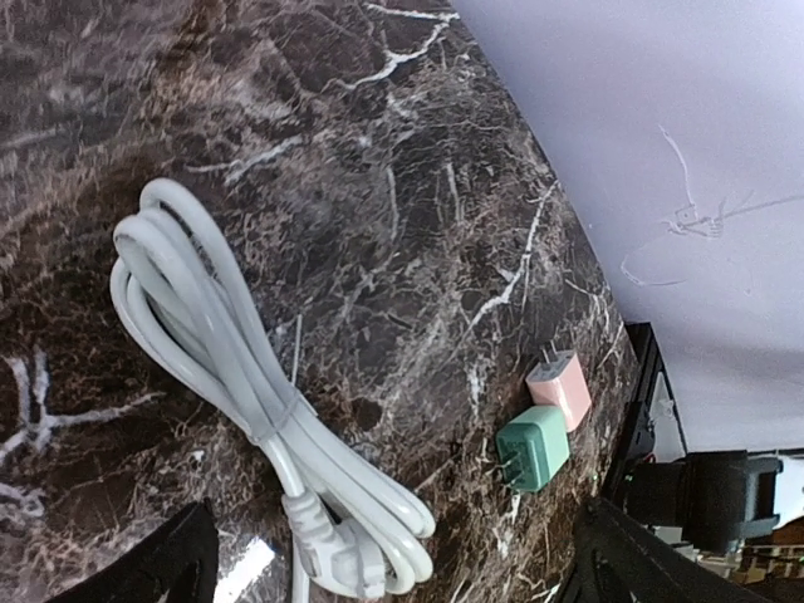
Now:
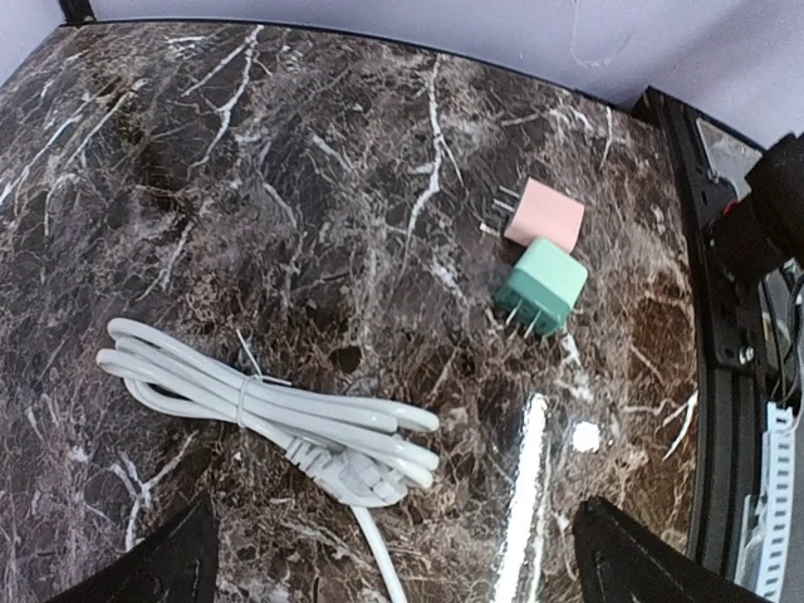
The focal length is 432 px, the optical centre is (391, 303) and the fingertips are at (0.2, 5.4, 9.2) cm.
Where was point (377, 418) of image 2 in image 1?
[409, 514]
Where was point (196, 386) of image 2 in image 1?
[238, 361]
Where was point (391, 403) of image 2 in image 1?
[417, 499]
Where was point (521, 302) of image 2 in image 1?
[521, 454]
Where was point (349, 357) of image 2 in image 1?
[369, 414]
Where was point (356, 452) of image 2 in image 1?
[373, 543]
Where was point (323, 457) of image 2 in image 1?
[327, 528]
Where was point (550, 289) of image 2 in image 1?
[547, 459]
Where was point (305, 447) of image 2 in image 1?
[316, 509]
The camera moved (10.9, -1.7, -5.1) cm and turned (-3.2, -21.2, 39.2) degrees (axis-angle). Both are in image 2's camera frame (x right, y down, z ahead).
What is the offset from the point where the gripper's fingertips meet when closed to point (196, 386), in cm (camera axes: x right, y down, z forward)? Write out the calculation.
Same point in image 1: (238, 361)
Lens distortion: significant, but it mostly cancels in the depth
With the camera's turn undone = (238, 361) rotated by (3.2, 21.2, -39.2) degrees = (452, 364)
Shift in x = 452 − 196 = 256 px
Pixels from centre = 452 − 391 = 61 px
Depth = (focal length × move right − pixels from centre × move ahead) ÷ shift = (432 × 10.9 − 61 × (-5.1)) ÷ 256 = (4708.8 − (-311.1)) ÷ 256 = 5019.9 ÷ 256 = 19.6 cm
Right of the camera ≈ -9.6 cm
Down from the camera ≈ 4.1 cm
Offset = (right, down, depth) − fingertips = (-9.6, 4.1, 19.6) − (0.2, 5.4, 9.2) = (-9.8, -1.3, 10.4) cm
Between the fingers? no
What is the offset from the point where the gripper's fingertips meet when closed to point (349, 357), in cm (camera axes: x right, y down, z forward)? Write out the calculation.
Same point in image 1: (369, 414)
Lens distortion: small
With the camera's turn undone = (369, 414) rotated by (3.2, 21.2, -39.2) degrees = (595, 331)
Shift in x = 595 − 349 = 246 px
Pixels from centre = 595 − 391 = 204 px
Depth = (focal length × move right − pixels from centre × move ahead) ÷ shift = (432 × 10.9 − 204 × (-5.1)) ÷ 246 = (4708.8 − (-1040.4)) ÷ 246 = 5749.2 ÷ 246 = 23.4 cm
Right of the camera = (x − centre x) × depth ÷ focal length = (349 − 391) × 23.4 ÷ 432 = -2.3 cm
Down from the camera = (y − centre y) × depth ÷ focal length = (357 − 303) × 23.4 ÷ 432 = 2.9 cm
Offset = (right, down, depth) − fingertips = (-2.3, 2.9, 23.4) − (0.2, 5.4, 9.2) = (-2.5, -2.5, 14.2) cm
Between the fingers? no
